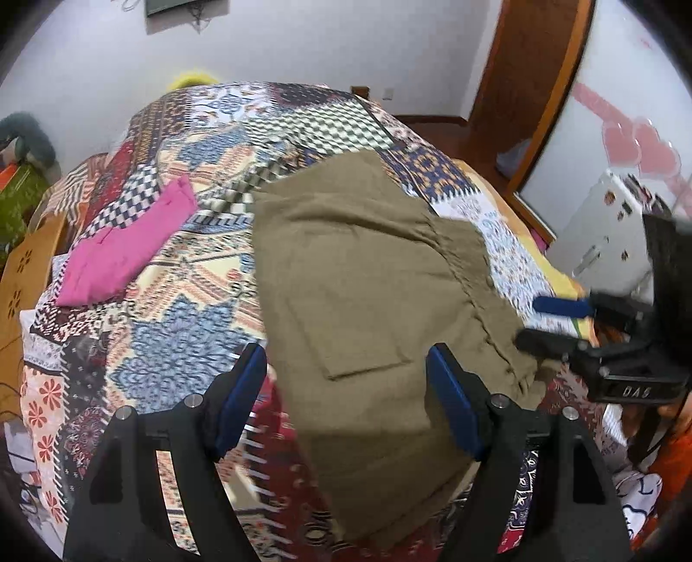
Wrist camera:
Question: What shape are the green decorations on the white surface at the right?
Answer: They're hearts, but pink, not green.

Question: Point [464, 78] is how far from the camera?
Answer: The distance from the camera to point [464, 78] is 1.605 metres.

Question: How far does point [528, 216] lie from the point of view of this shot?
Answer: The estimated depth of point [528, 216] from the camera is 1.185 metres.

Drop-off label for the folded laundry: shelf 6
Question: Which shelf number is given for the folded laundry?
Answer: Shelf 6

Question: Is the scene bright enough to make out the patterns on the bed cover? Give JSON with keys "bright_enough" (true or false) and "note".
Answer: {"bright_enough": true, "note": "the room is well lit and the cover's patterns are easy to see"}

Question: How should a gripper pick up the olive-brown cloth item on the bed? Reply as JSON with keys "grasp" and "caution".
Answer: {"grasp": "pinch a raised fold or edge of the fabric and lift slowly", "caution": "avoid catching the bed cover underneath"}

